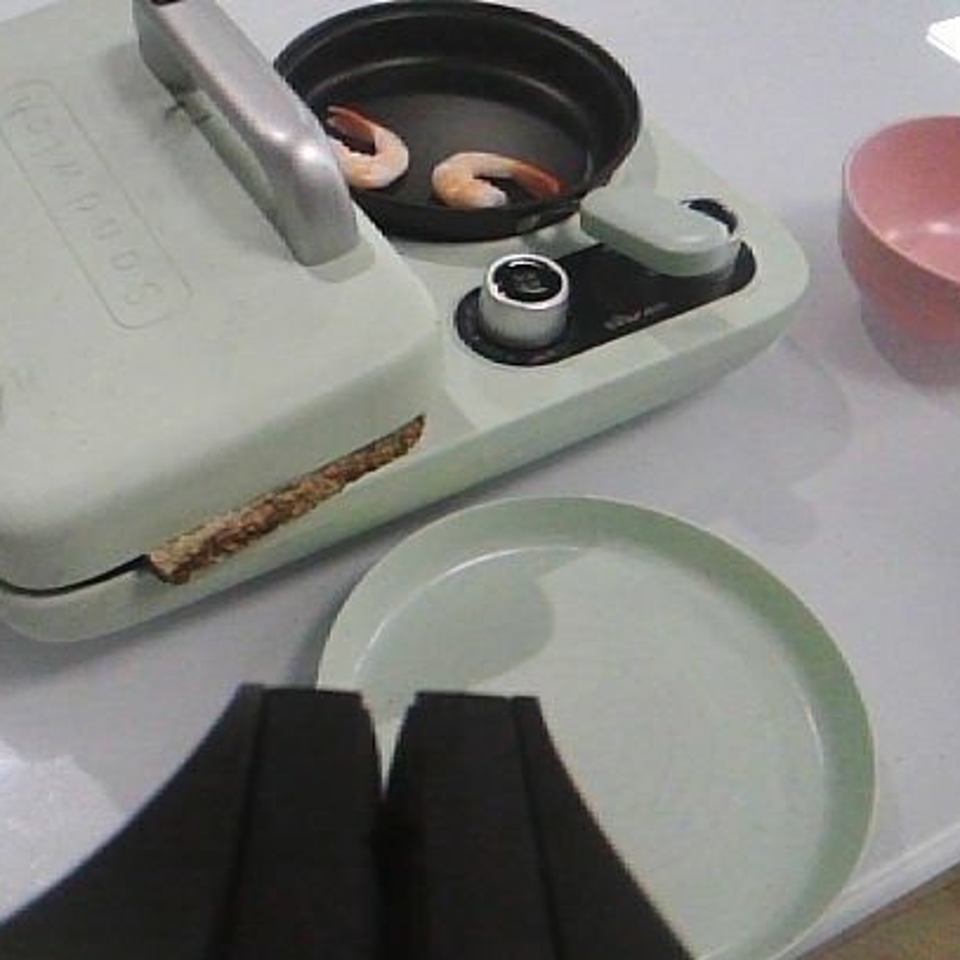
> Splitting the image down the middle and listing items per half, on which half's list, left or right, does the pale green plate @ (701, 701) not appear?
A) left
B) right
A) left
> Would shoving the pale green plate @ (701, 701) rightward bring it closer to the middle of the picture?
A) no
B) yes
A) no
